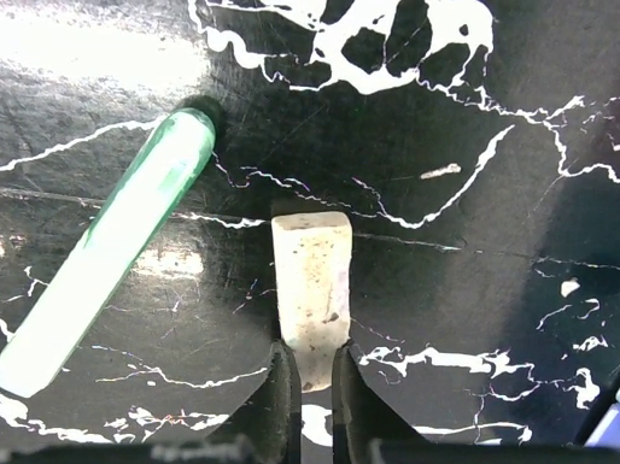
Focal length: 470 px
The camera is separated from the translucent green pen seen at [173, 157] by 10.2 centimetres.
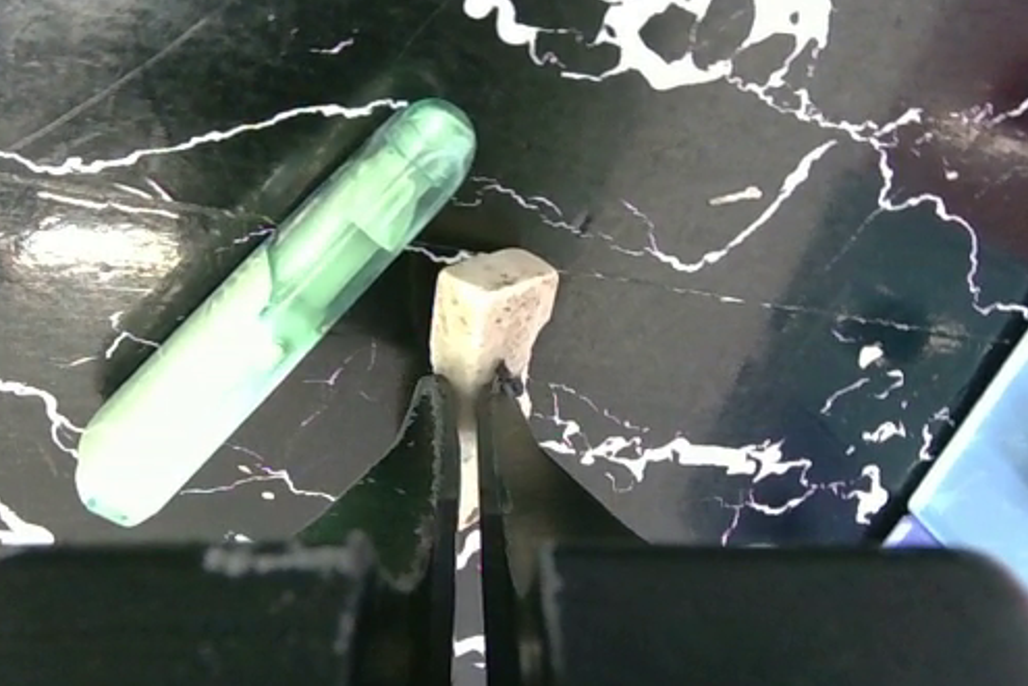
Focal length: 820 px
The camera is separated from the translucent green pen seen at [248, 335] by 12.4 centimetres.
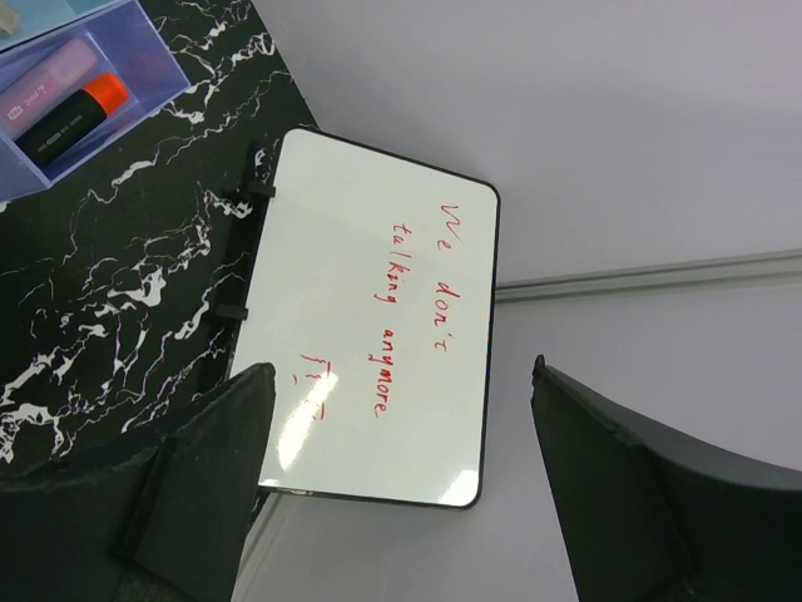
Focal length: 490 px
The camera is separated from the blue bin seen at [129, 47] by 41.6 centimetres.
